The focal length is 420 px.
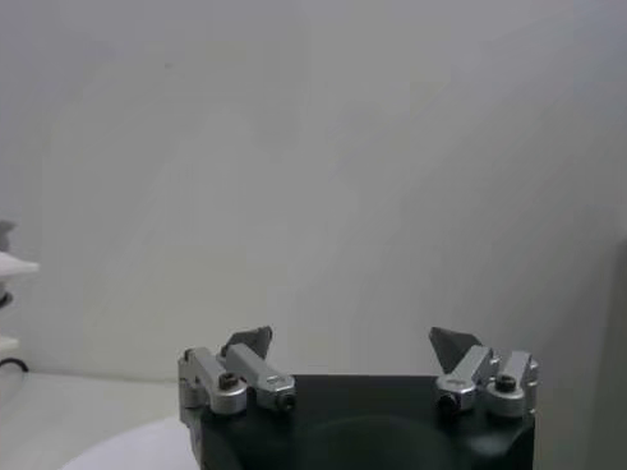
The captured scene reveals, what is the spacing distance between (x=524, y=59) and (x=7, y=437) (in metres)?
0.783

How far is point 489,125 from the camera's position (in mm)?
593

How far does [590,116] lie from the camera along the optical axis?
588 millimetres

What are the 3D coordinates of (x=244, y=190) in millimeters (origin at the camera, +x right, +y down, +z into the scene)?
(-98, -63, 606)

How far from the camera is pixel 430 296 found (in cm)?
60.1

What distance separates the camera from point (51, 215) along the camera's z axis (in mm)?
614

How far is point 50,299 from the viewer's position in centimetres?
61.7

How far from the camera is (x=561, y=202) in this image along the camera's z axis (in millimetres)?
592

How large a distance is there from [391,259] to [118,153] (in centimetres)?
42.1

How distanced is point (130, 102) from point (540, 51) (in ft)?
1.957

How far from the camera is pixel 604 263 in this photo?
592 mm

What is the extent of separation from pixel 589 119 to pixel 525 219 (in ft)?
0.567

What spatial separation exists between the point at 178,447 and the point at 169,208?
32.4 centimetres

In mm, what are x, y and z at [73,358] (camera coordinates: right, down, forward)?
(-348, 179, 619)

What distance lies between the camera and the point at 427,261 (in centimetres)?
60.0

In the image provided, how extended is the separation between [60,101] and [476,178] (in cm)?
60.9

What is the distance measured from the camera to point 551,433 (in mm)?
602

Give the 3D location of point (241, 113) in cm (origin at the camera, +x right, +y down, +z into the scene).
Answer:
(-10.2, -17.5, 60.6)
